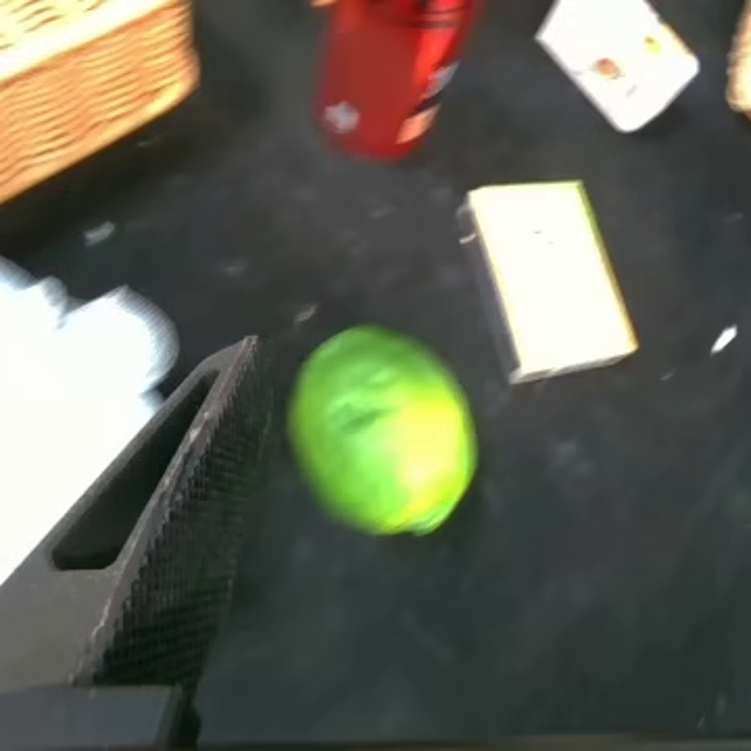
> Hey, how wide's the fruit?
Around 6.9 centimetres across.
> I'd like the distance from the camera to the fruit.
Somewhere near 23.6 centimetres.
